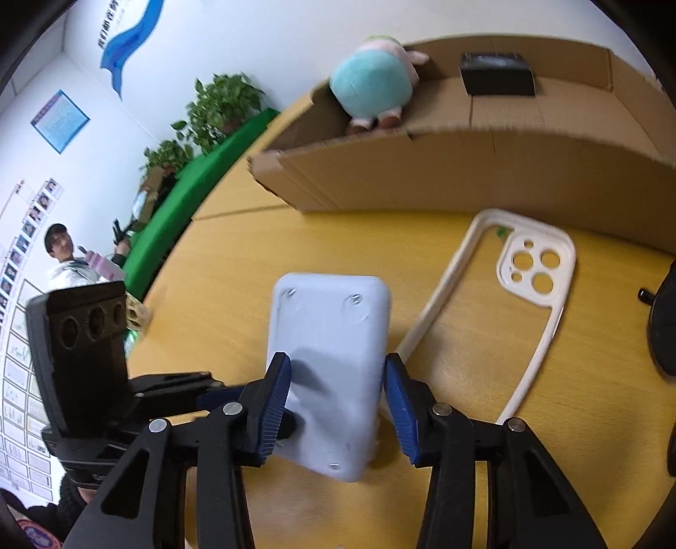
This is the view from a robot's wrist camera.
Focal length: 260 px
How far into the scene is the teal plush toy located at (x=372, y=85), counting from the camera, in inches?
Its depth is about 8.7 in.
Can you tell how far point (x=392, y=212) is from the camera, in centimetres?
Roughly 20.2 cm.
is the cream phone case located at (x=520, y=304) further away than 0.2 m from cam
no
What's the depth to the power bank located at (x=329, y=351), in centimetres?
Maybe 11.4 cm.
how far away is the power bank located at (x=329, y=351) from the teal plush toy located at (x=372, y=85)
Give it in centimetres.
They're about 28.4 cm apart.
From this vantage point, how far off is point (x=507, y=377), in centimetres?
The camera is 10.4 cm from point (x=507, y=377).
